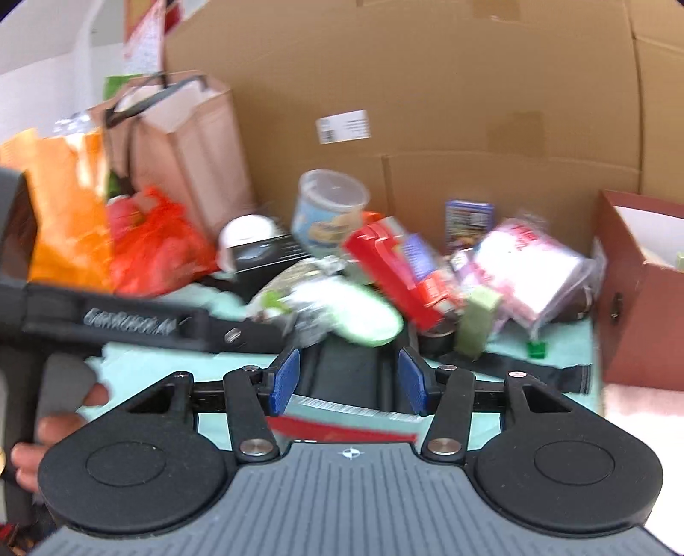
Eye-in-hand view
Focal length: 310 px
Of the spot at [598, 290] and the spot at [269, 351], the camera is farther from the spot at [598, 290].
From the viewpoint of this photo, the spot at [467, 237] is 38.7 centimetres away.
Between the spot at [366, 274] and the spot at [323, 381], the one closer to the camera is the spot at [323, 381].
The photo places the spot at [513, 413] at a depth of 6.6 centimetres.
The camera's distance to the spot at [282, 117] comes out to 46.3 centimetres.
